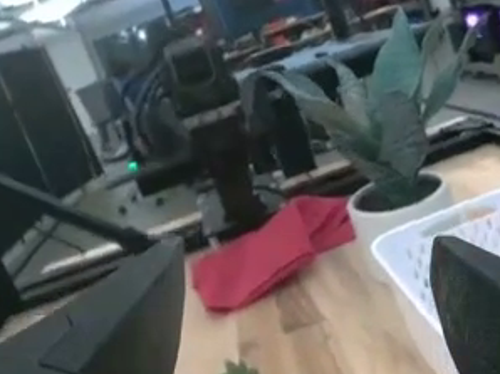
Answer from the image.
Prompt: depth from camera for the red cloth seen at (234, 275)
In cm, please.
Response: 61.1

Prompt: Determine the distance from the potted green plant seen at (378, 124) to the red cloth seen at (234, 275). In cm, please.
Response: 25.0

